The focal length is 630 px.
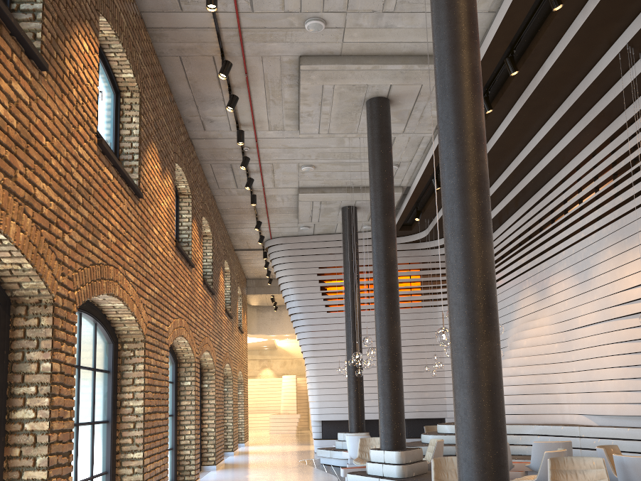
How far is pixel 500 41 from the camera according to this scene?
8.42 meters

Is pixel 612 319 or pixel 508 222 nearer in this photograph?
pixel 612 319

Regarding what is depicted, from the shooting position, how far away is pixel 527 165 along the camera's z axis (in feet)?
38.3

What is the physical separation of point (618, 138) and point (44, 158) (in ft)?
26.5

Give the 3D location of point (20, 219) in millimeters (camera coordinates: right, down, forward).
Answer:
(-1974, -132, 4185)

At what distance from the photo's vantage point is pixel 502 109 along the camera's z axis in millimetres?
10291

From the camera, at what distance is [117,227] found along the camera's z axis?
21.3ft

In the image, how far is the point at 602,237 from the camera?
9.66 m

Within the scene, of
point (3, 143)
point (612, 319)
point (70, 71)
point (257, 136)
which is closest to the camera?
point (3, 143)

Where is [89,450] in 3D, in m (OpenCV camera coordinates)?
(-2.41, 2.18, 6.34)

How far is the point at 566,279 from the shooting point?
35.7 feet

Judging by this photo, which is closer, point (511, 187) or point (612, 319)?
point (612, 319)

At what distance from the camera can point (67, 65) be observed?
5.27 m

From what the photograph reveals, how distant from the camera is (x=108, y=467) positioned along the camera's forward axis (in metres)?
6.86

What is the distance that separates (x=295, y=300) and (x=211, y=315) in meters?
4.71

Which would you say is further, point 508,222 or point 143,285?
point 508,222

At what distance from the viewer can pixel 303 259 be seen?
1794 centimetres

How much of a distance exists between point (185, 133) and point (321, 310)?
26.1 feet

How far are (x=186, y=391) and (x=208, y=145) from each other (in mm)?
4500

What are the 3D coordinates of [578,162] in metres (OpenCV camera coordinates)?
(4.32, -1.30, 10.69)

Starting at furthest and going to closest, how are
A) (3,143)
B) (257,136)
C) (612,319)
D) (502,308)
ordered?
(502,308) → (257,136) → (612,319) → (3,143)

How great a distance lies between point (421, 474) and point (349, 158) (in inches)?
253

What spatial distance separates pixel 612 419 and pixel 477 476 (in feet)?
20.4
